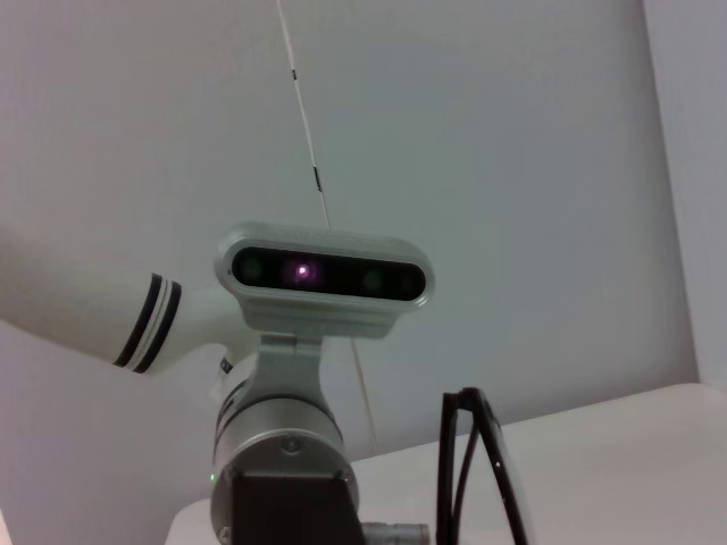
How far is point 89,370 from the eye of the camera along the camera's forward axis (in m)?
0.65

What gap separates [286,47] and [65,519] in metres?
0.50

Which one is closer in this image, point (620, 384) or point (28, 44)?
point (28, 44)

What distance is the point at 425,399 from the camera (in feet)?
2.34

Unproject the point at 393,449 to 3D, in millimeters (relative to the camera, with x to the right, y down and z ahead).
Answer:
(23, 182, 717)

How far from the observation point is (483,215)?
0.70m

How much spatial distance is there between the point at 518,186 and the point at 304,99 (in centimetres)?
23.1

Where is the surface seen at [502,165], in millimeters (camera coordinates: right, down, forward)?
(132, -110, 693)

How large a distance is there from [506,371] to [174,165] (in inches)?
15.50

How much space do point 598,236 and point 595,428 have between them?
0.20 meters

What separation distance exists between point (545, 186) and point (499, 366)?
0.19m

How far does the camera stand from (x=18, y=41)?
0.60 metres

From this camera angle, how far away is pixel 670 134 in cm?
72.1

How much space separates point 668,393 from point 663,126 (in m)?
0.29

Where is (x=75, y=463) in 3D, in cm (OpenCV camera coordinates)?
(-28.3, 18.2, 66.6)

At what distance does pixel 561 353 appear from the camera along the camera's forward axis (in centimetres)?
74.1

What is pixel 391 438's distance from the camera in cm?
71.2

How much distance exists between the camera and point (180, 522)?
660mm

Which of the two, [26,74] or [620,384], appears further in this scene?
[620,384]

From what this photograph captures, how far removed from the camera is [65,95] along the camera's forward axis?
611 mm
